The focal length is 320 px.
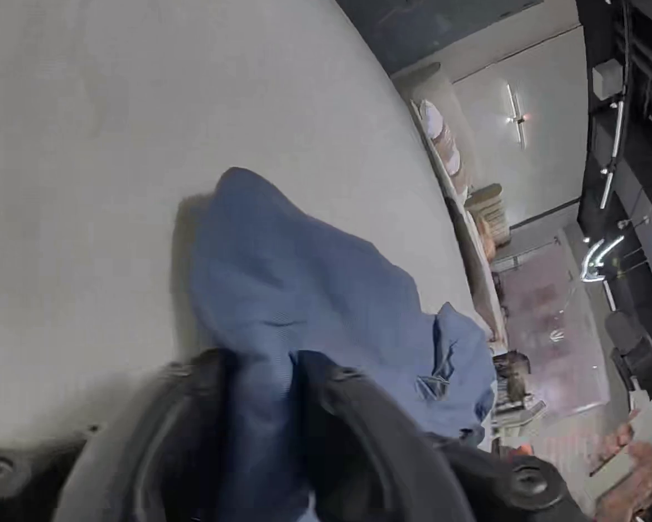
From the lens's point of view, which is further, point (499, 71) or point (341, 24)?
point (499, 71)

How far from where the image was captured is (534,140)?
362.0 centimetres

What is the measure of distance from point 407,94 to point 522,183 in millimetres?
2873

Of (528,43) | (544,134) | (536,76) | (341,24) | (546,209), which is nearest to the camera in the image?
(341,24)

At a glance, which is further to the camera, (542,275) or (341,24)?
(542,275)

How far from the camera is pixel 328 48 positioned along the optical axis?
1.436 ft

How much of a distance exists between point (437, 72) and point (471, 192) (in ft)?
7.58

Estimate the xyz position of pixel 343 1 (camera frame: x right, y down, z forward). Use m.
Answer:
(0.249, -2.183, 2.104)

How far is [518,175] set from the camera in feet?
13.83

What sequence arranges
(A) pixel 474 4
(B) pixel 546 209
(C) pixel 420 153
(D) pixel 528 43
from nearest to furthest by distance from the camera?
(C) pixel 420 153 → (A) pixel 474 4 → (D) pixel 528 43 → (B) pixel 546 209

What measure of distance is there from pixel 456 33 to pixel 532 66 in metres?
1.08

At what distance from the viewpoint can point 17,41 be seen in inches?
2.16

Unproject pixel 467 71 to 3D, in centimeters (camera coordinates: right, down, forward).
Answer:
(157.3, -190.7, 275.9)

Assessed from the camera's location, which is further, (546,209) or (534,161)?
(546,209)

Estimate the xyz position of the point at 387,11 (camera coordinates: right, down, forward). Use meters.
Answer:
(0.645, -2.159, 2.207)

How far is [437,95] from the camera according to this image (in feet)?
9.20

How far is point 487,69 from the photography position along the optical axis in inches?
106.55

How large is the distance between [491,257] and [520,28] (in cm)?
411.0

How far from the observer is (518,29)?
2.28 m

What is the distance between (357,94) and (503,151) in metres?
4.22

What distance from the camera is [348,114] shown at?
0.39 m

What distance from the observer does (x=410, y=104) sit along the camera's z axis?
273.4cm

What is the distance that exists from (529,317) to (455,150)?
5392 mm
